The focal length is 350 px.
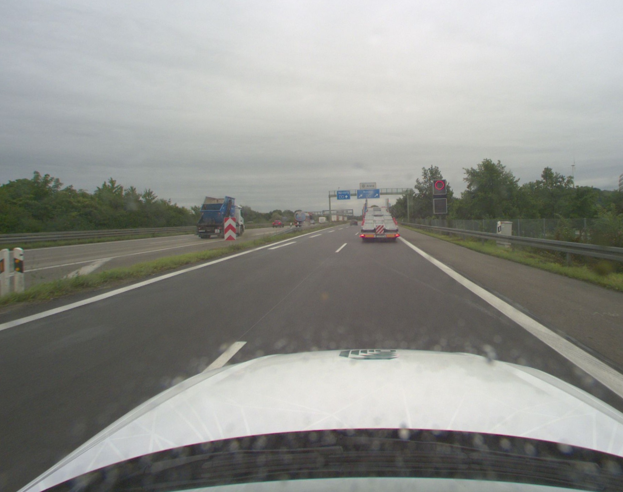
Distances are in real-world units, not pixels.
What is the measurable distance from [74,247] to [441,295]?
2475 centimetres

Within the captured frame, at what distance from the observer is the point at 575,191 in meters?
51.2

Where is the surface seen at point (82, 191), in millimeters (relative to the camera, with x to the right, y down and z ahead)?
(-21618, -5362, 36893)

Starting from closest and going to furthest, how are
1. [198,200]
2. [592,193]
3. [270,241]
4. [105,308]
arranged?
[105,308]
[270,241]
[198,200]
[592,193]

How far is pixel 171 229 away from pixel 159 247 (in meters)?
24.1

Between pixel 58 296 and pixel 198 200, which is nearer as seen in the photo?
pixel 58 296

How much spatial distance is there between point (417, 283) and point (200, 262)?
28.8 feet

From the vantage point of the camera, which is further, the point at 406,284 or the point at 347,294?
the point at 406,284

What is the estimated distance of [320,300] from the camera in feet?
22.2

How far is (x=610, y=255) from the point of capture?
23.9ft

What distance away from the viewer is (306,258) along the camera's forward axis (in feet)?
46.4

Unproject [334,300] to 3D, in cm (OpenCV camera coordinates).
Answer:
(50, 102, 678)

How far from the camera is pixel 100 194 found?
38.2 m

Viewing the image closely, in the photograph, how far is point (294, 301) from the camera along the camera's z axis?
22.4 ft

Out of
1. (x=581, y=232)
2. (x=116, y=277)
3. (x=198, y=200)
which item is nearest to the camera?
(x=116, y=277)

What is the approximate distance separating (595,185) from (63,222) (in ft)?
248

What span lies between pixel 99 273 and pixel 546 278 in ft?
38.0

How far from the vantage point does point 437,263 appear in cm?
1142

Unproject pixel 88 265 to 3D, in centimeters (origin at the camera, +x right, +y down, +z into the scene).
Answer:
(-782, 63, 1392)

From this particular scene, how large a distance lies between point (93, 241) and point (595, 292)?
3107cm

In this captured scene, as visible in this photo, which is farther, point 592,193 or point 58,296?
point 592,193

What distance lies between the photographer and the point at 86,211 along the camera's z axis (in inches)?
1279

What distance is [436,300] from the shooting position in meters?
6.12
